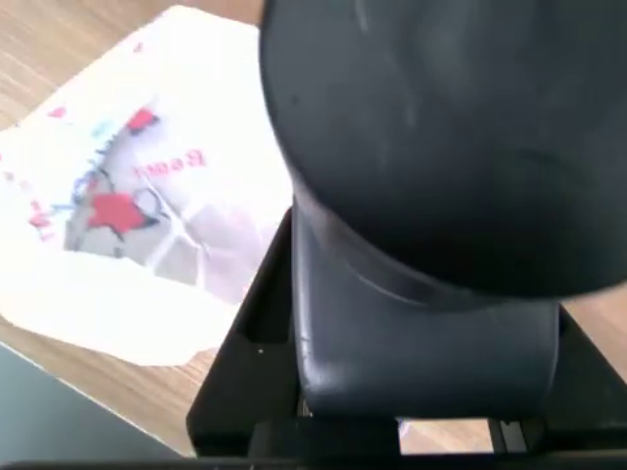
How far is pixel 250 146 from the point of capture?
1.407ft

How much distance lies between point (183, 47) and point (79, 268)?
0.200 metres

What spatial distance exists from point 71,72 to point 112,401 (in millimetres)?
308

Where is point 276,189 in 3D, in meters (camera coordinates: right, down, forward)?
(-0.037, -0.045, 0.431)

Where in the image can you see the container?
(503, 144)

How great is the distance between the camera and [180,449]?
36.0cm

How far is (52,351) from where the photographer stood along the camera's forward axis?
358 millimetres

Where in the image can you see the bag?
(101, 248)

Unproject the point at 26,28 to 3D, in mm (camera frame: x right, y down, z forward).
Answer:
(-274, -199, 426)

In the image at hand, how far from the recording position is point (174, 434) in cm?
36.4

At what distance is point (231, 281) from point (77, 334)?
127 mm

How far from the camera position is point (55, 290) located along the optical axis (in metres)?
0.310

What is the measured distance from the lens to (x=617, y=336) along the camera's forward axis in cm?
52.3

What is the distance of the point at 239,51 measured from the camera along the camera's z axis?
0.363 metres

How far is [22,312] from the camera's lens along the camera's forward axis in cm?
29.6

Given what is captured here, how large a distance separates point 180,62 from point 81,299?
0.677ft
